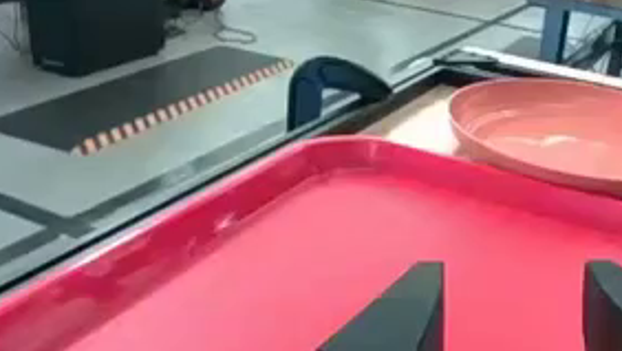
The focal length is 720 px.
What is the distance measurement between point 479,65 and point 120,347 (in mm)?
565

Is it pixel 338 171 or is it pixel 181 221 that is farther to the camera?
pixel 338 171

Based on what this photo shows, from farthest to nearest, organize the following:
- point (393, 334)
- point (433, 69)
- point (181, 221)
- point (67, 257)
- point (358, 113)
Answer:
point (433, 69) > point (358, 113) > point (181, 221) > point (67, 257) > point (393, 334)

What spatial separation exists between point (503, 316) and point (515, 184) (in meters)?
0.149

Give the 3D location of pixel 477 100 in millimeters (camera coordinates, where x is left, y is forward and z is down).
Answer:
(-160, 668, -72)

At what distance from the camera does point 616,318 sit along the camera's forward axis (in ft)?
0.272

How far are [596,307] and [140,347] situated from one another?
30.8 cm

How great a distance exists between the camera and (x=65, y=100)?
3.369 meters

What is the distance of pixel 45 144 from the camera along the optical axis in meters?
2.901

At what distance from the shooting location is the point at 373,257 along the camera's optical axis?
0.445 meters

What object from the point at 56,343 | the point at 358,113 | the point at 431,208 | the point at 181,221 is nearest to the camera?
the point at 56,343

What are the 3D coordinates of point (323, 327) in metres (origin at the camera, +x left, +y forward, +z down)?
(-0.008, 0.381, 0.080)

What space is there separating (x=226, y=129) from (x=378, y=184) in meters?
2.599

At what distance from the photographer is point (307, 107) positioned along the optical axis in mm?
695

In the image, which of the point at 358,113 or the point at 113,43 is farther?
the point at 113,43

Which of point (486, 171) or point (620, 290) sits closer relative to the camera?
point (620, 290)

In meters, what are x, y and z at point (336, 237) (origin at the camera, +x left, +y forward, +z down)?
(-0.018, 0.469, 0.040)

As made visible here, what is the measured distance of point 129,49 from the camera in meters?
3.885

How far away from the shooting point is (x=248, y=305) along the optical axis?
1.310ft

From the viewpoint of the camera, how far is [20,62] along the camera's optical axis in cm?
380.4

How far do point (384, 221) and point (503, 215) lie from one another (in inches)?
3.47

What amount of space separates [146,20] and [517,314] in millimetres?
3777

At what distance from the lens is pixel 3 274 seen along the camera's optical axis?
40.7 cm
